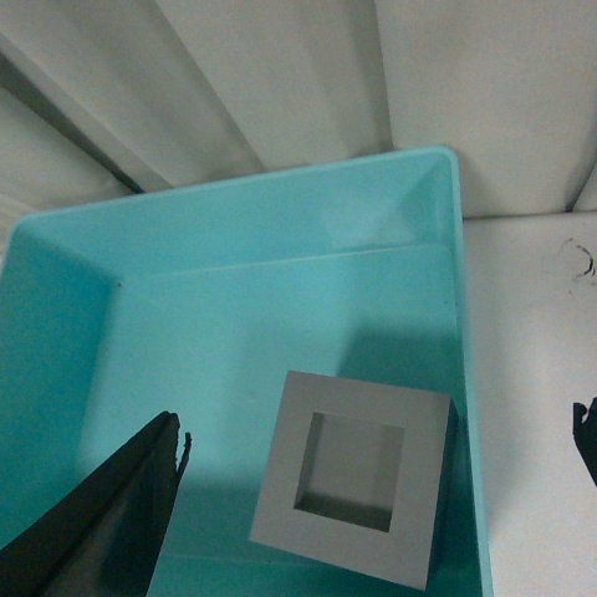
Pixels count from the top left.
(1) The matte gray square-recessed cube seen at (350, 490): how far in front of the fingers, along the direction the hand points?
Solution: 10 centimetres
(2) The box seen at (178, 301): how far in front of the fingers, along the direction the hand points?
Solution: 29 centimetres
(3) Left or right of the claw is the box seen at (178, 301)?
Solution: left
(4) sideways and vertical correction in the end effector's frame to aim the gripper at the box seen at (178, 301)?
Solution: left 13 centimetres, then down 14 centimetres
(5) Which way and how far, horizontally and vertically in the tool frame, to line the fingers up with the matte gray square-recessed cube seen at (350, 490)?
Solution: right 1 centimetre and down 14 centimetres
